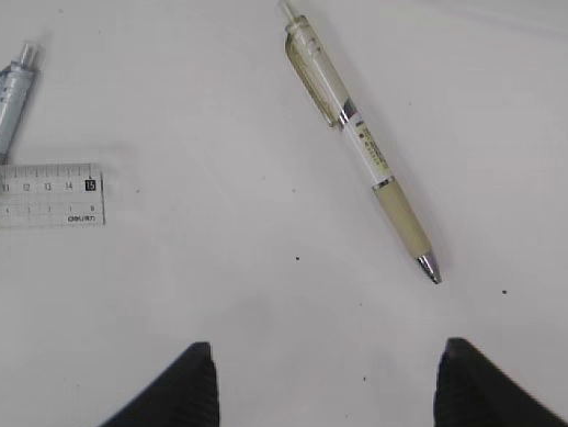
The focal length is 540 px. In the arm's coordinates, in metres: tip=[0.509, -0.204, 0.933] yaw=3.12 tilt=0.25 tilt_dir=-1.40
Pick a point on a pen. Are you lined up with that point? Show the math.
Pen: pixel (308, 57)
Spot straight below the gripper: (333, 242)
Offset right in the image: about -0.011 m
Offset up in the image: about 0.085 m
Image right, in the arm's axes = (cos(yaw), sin(yaw)) = (cos(3.12), sin(3.12)) = (-1.000, 0.022)
Image up, in the arm's axes = (-sin(yaw), cos(yaw)) = (-0.022, -1.000)
Move = offset right * image right + offset up * image up = -0.011 * (-1.000, 0.022) + 0.085 * (-0.022, -1.000) = (0.009, -0.085) m
Goal = tip + move = (0.509, -0.204) + (0.009, -0.085) = (0.518, -0.289) m
Distance to move = sqrt(0.009^2 + (-0.085)^2) = 0.085 m
Lined up (within 0.02 m)? 0.085 >= 0.02, so no
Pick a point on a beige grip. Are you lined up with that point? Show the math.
Beige grip: pixel (390, 197)
Spot straight below the gripper: (333, 242)
Offset right in the image: about 0.027 m
Offset up in the image: about 0.023 m
Image right, in the arm's axes = (cos(yaw), sin(yaw)) = (cos(3.12), sin(3.12)) = (-1.000, 0.022)
Image up, in the arm's axes = (-sin(yaw), cos(yaw)) = (-0.022, -1.000)
Move = offset right * image right + offset up * image up = 0.027 * (-1.000, 0.022) + 0.023 * (-0.022, -1.000) = (-0.028, -0.022) m
Goal = tip + move = (0.509, -0.204) + (-0.028, -0.022) = (0.481, -0.226) m
Distance to move = sqrt((-0.028)^2 + (-0.022)^2) = 0.036 m
Lined up (within 0.02 m)? 0.036 >= 0.02, so no
